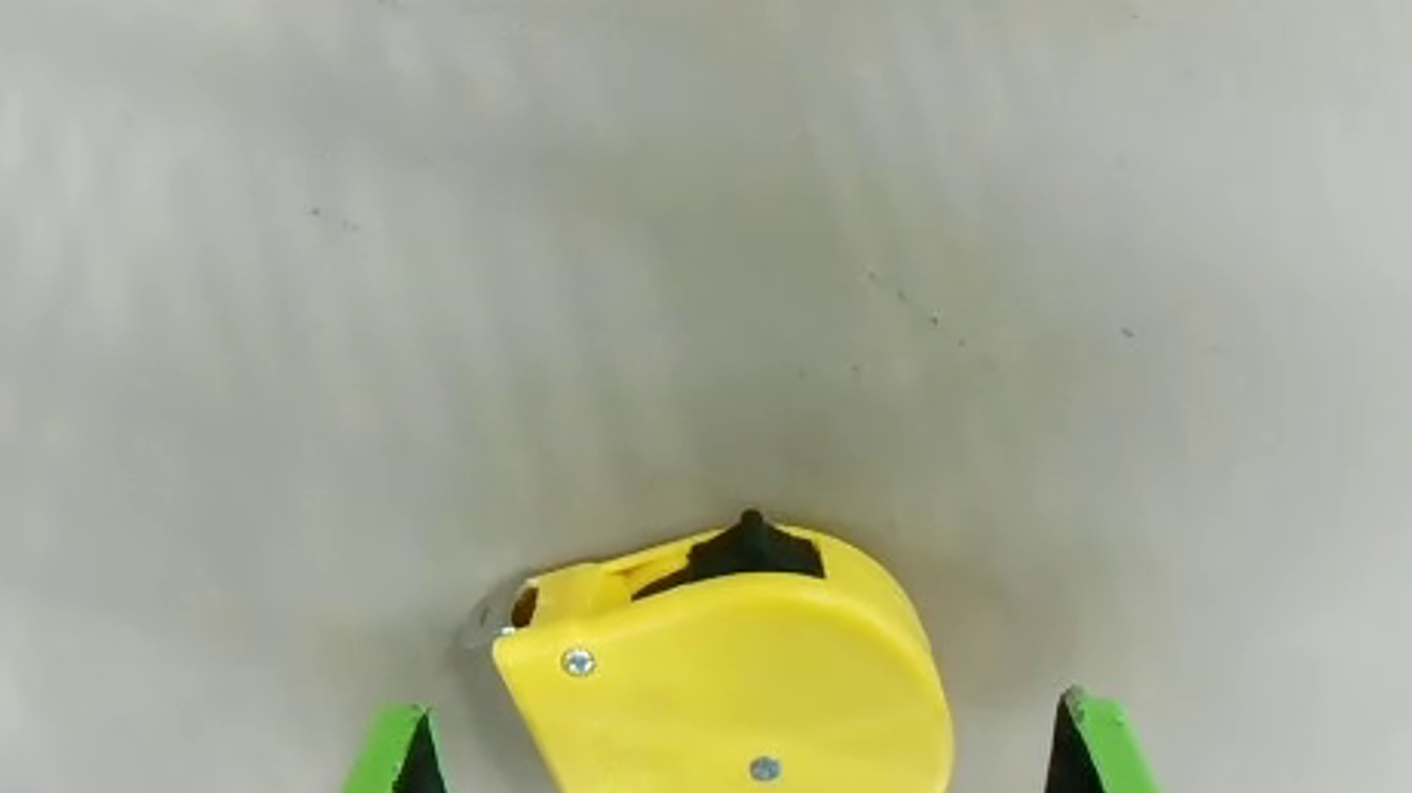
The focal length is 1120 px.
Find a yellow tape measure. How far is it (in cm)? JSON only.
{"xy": [730, 730], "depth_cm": 14.6}
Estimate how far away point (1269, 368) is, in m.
0.154
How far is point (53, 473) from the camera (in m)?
0.155
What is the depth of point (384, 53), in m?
0.136
